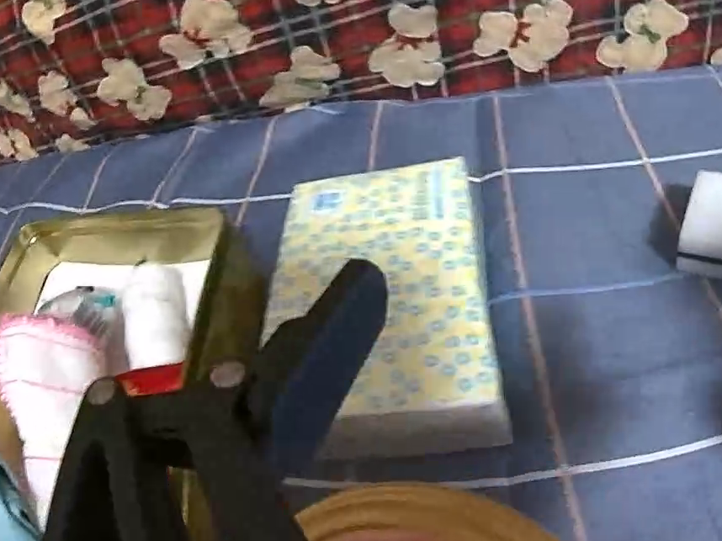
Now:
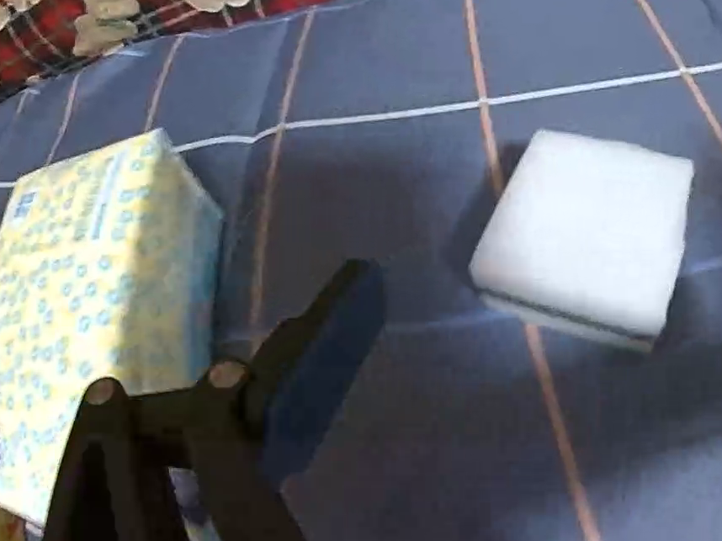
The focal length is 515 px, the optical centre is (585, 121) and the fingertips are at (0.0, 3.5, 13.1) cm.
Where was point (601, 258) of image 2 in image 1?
out of view
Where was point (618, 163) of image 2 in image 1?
out of view
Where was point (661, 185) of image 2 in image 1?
out of view
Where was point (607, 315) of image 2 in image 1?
out of view
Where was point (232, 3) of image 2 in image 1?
[422, 82]
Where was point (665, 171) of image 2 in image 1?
out of view
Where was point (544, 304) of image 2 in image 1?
out of view
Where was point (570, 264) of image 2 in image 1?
out of view
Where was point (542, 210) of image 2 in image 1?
[715, 210]
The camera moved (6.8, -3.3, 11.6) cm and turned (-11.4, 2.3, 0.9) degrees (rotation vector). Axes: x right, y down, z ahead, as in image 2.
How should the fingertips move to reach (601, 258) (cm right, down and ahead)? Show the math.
In image 1: out of view, so can't triangulate
Depth by eye ≈ 13.6 cm
Right of the camera = (x − centre x) × depth ÷ focal length = (601 − 585) × 13.6 ÷ 515 = 0.4 cm
Down from the camera = (y − centre y) × depth ÷ focal length = (258 − 121) × 13.6 ÷ 515 = 3.6 cm
Offset = (right, down, depth) − fingertips = (0.4, 3.6, 13.6) − (0.0, 3.5, 13.1) = (0.4, 0.1, 0.5) cm
Between the fingers? yes
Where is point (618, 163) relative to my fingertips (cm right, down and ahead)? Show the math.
In image 1: out of view, so can't triangulate
Depth by eye ≈ 15.6 cm
Right of the camera = (x − centre x) × depth ÷ focal length = (618 − 585) × 15.6 ÷ 515 = 1.0 cm
Down from the camera = (y − centre y) × depth ÷ focal length = (163 − 121) × 15.6 ÷ 515 = 1.3 cm
Offset = (right, down, depth) − fingertips = (1.0, 1.3, 15.6) − (0.0, 3.5, 13.1) = (1.0, -2.2, 2.5) cm
Between the fingers? no
